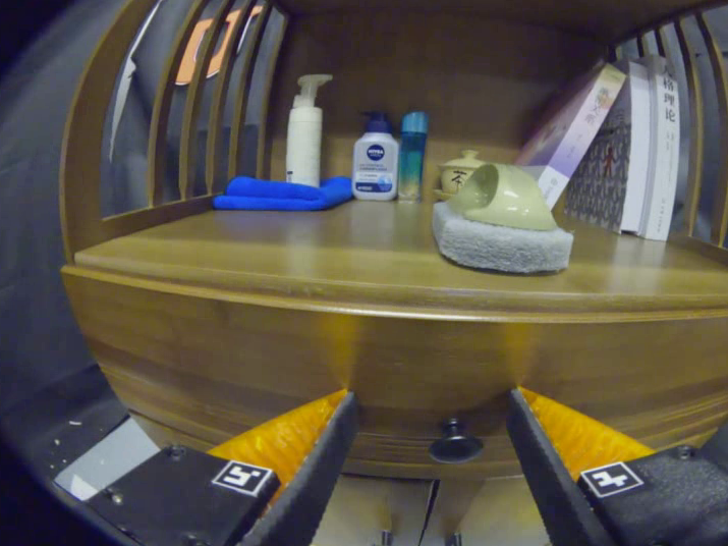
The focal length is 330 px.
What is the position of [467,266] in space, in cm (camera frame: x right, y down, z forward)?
(5.1, -0.4, 15.8)

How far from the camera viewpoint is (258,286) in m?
0.141

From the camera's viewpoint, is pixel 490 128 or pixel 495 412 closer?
pixel 495 412

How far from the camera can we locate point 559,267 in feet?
0.479

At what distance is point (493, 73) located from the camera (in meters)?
0.359

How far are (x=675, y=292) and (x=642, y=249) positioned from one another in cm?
12.7

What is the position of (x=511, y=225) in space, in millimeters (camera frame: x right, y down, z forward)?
(71, -27, 146)

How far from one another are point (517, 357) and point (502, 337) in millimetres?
14

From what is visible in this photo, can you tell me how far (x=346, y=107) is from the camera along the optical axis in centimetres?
42.0

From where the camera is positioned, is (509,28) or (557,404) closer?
(557,404)

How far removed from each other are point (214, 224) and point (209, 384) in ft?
0.526

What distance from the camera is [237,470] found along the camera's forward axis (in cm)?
7.3

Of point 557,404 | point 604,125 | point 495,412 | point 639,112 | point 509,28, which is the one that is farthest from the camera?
point 509,28

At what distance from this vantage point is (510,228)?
0.477ft

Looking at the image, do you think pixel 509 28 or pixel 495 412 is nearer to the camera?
pixel 495 412

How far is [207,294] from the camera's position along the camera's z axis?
0.460 feet

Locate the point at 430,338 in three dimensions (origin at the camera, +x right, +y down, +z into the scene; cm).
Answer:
(2.5, 3.0, 12.6)

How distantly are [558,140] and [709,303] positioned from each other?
0.796 feet

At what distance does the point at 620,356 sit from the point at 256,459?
161 millimetres

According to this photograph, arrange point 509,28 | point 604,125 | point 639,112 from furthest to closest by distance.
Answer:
point 509,28
point 604,125
point 639,112

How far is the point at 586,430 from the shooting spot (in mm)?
85

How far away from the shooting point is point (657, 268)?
0.499ft

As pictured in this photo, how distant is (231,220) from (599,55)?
58.4cm
